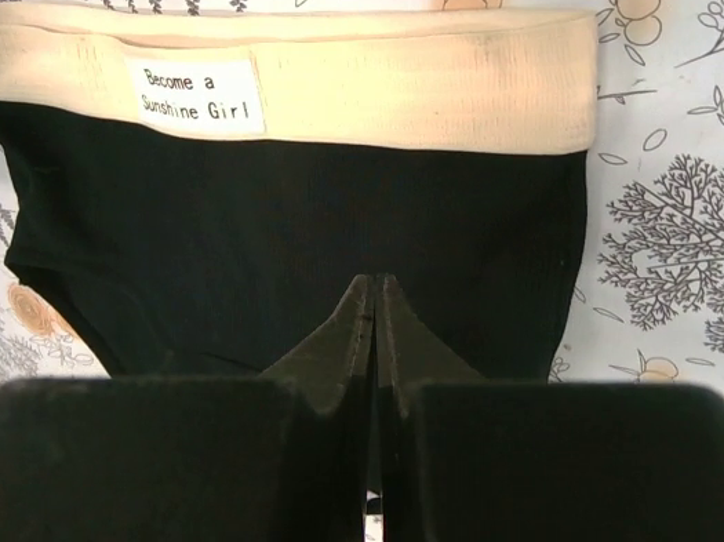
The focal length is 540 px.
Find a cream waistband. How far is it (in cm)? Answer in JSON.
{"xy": [498, 80], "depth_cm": 16.2}
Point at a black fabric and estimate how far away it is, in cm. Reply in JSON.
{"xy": [189, 255], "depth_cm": 24.6}
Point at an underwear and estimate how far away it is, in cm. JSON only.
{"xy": [213, 168], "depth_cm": 22.2}
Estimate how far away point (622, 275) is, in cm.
16.9
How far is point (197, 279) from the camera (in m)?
0.250
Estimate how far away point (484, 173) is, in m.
0.173
